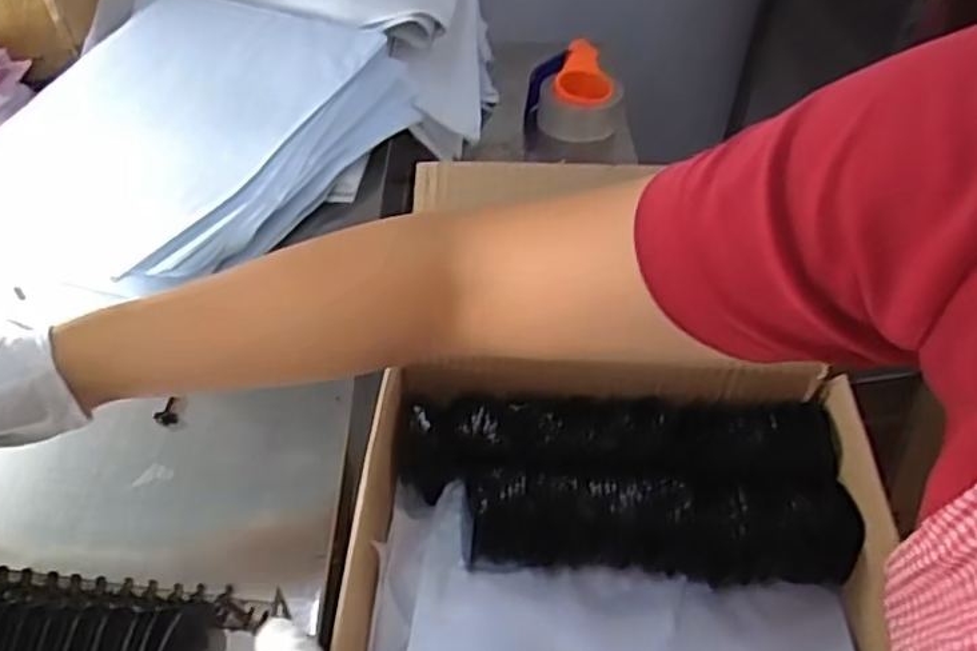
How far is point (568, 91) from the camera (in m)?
1.038
